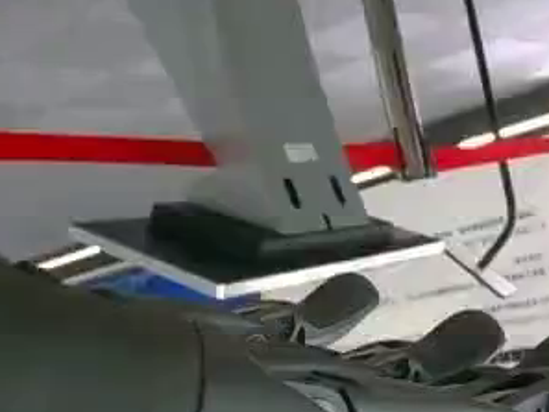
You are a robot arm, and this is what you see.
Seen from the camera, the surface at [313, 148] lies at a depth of 121.8 cm.
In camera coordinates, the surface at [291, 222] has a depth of 113.9 cm.
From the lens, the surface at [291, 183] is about 116.2 cm away.
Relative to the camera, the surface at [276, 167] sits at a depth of 115.8 cm.
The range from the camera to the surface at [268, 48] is 122.3 cm.
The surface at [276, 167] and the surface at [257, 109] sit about 8.8 cm from each other.
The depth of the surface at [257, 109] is 117.0 cm.
